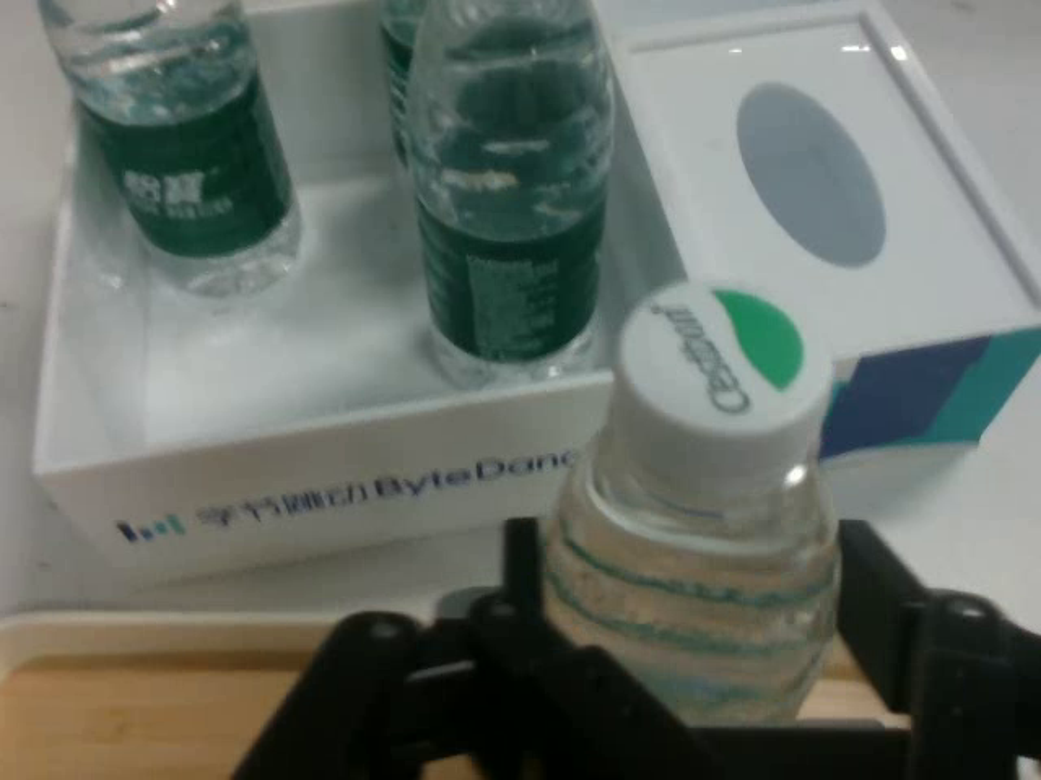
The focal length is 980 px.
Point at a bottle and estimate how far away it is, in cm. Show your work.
Position in the image: (165, 77)
Edges: (107, 159), (267, 106)
Apparent size = √((267 − 107)² + (159 − 106)²) = 169 px
Real size ≈ 5.7 cm
Depth = focal length × real size / apparent size = 980 × 5.7 / 169 = 33.1 cm
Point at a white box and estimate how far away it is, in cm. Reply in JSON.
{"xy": [283, 426], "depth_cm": 27.8}
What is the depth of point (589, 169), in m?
0.285
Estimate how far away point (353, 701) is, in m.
0.110
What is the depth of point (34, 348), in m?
0.392
